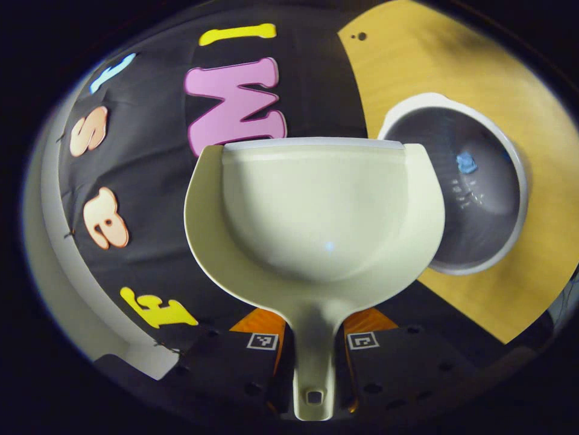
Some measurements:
1. Camera distance of point x=281, y=359, in cm? A rough figure will do. Don't use digits.
Six centimetres.
2. In this image, is the dustpan @ x=317, y=211 over 30 centimetres away from the camera?
No.
3. need distance the dustpan @ x=317, y=211 to point x=407, y=195
Report lengths in cm. A rough figure will do. Don't use digits.
Seven centimetres.
4. From the camera, how far is point x=313, y=288, in cm? A rough figure will do. Don't use digits.
Twelve centimetres.
5. What's the distance from my viewpoint to point x=331, y=140, in cm? A rough figure will do. Don't use digits.
Thirteen centimetres.
6. How long would a straight line from point x=313, y=288 to point x=281, y=359 be, in cm? A rough figure will do. Don't use digits.
Seven centimetres.
7. what depth is point x=268, y=200 at
Report lengths in cm. A rough figure will do. Don't use digits.
Fourteen centimetres.
8. Less than 29 centimetres between the lens and point x=407, y=195?
Yes.
